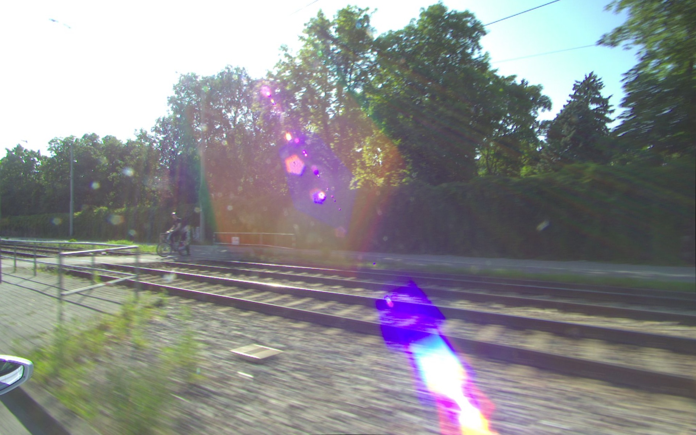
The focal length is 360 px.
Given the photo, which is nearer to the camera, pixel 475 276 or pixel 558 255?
pixel 475 276

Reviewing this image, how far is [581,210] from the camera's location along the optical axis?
12.4 m

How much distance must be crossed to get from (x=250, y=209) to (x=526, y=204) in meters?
15.8

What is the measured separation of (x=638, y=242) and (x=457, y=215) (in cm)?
604

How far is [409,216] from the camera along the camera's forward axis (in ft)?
53.6

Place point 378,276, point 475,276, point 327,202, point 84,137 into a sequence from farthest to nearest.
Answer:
point 84,137 > point 327,202 > point 378,276 > point 475,276

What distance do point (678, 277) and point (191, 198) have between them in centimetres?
2975

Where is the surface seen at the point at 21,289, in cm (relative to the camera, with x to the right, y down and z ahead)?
(-739, 142, 805)

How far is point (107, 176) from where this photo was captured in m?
49.3

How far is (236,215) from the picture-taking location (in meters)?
23.4

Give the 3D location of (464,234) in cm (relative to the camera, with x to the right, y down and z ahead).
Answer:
(487, 41, 1488)

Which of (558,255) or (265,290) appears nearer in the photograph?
(265,290)

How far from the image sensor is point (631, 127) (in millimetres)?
14043

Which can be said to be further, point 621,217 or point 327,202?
point 327,202

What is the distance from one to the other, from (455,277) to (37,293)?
977 centimetres

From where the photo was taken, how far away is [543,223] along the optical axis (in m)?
13.2

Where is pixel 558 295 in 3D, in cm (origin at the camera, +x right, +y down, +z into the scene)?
(449, 148, 762)

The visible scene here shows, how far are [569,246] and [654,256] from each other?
234 centimetres

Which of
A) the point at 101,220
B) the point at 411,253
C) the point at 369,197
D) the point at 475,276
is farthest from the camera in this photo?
the point at 101,220

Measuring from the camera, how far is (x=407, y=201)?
16.3 metres

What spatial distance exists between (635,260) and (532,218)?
3325 mm

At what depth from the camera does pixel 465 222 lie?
48.7ft

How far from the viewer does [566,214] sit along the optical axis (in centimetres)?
1269
